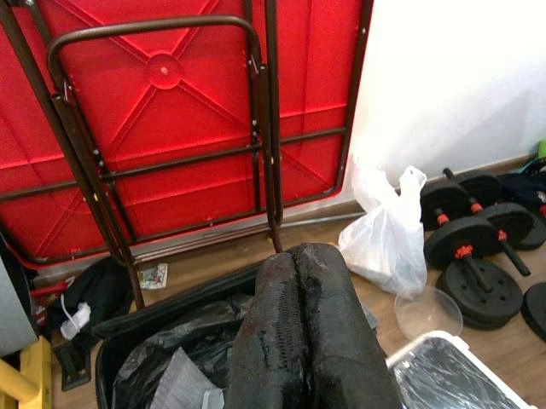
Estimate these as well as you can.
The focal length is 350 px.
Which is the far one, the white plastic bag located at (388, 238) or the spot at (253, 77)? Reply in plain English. Probably the white plastic bag located at (388, 238).
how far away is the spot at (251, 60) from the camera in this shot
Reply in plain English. It's roughly 67.7 centimetres from the lens.
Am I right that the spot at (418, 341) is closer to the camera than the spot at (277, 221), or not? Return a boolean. true
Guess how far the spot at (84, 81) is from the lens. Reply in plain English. 62.1 centimetres from the camera.
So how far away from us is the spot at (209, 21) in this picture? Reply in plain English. The camera is 58.7 centimetres from the spot at (209, 21).
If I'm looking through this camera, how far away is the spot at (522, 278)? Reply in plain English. Depth: 105.9 centimetres.
